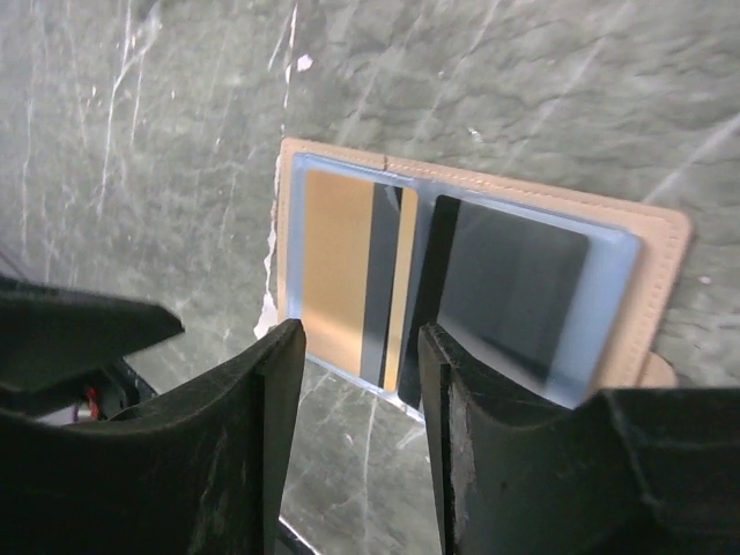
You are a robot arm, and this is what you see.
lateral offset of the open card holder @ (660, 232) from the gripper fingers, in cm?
8.2 cm right

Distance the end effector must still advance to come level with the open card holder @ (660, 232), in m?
approx. 0.007 m

